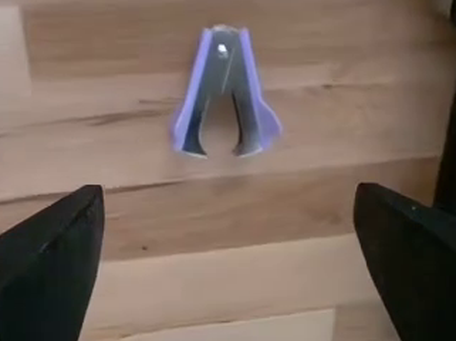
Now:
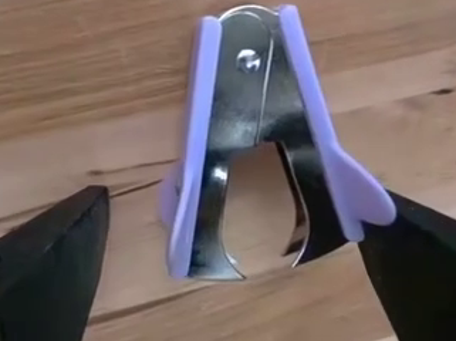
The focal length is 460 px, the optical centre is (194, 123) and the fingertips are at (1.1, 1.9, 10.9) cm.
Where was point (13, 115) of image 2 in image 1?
[106, 64]
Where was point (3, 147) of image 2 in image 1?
[99, 79]
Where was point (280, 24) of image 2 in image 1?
[239, 38]
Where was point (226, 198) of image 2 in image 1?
[206, 121]
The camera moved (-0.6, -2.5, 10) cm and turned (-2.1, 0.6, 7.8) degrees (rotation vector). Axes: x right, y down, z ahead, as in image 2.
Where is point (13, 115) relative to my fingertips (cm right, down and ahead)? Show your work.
Same point in image 1: (106, 64)
Lens distortion: small
Without the rotation = (106, 64) rotated by (2.1, -0.6, -7.8) degrees = (92, 60)
Parallax in x = 92 − 13 = 79 px
Pixels from centre = 92 − 194 = -102 px
Depth = (focal length × move right − pixels from centre × move ahead) ÷ parallax = (460 × (-0.6) − (-102) × 10) ÷ 79 = (-276 − (-1020)) ÷ 79 = 744 ÷ 79 = 9.4 cm
Right of the camera = (x − centre x) × depth ÷ focal length = (13 − 194) × 9.4 ÷ 460 = -3.7 cm
Down from the camera = (y − centre y) × depth ÷ focal length = (115 − 123) × 9.4 ÷ 460 = -0.2 cm
Offset = (right, down, depth) − fingertips = (-3.7, -0.2, 9.4) − (1.1, 1.9, 10.9) = (-4.8, -2.1, -1.5) cm
Between the fingers? no
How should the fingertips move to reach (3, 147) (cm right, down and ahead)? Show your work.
Same point in image 1: (99, 79)
Lens distortion: small
Without the rotation = (99, 79) rotated by (2.1, -0.6, -7.8) degrees = (87, 76)
Parallax in x = 87 − 3 = 84 px
Pixels from centre = 87 − 194 = -107 px
Depth = (focal length × move right − pixels from centre × move ahead) ÷ parallax = (460 × (-0.6) − (-107) × 10) ÷ 84 = (-276 − (-1070)) ÷ 84 = 794 ÷ 84 = 9.5 cm
Right of the camera = (x − centre x) × depth ÷ focal length = (3 − 194) × 9.5 ÷ 460 = -3.9 cm
Down from the camera = (y − centre y) × depth ÷ focal length = (147 − 123) × 9.5 ÷ 460 = 0.5 cm
Offset = (right, down, depth) − fingertips = (-3.9, 0.5, 9.5) − (1.1, 1.9, 10.9) = (-5.0, -1.4, -1.4) cm
Between the fingers? maybe
